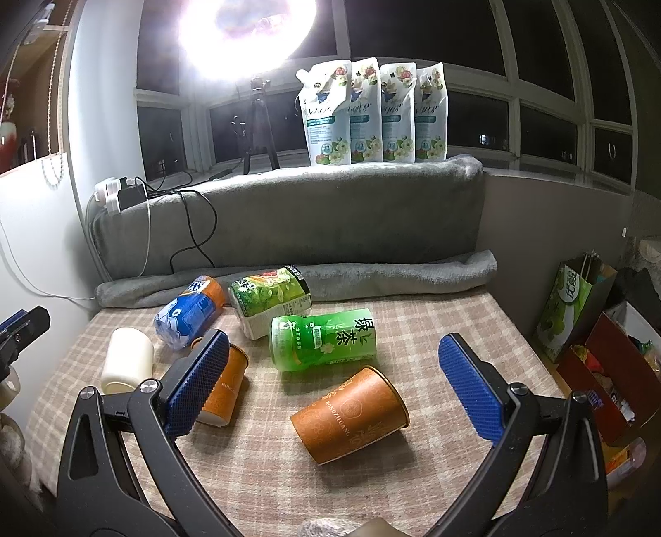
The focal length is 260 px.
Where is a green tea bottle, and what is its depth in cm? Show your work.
Location: (343, 336)
Edge pixels: (269, 345), (375, 334)
Size in the image = sqrt((375 - 269)**2 + (345 - 334)**2) = 107 px
Real size ~ 11.4 cm
Depth = focal length * real size / size in the image = 260 * 11.4 / 107 = 27.7 cm
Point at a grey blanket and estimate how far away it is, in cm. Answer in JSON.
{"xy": [334, 282], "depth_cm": 39.2}
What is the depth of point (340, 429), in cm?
16.2
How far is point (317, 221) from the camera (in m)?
0.40
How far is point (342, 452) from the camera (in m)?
0.16
